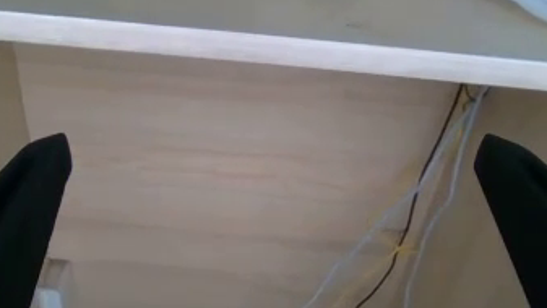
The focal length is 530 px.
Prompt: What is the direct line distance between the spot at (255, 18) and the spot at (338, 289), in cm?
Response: 83.0 centimeters

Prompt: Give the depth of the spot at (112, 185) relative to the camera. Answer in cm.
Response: 89.4 centimeters

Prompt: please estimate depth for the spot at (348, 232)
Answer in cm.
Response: 97.5 centimeters

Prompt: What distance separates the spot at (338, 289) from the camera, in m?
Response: 1.058 meters

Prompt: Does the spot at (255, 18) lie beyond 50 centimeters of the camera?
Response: no

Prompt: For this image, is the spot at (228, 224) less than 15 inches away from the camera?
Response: no

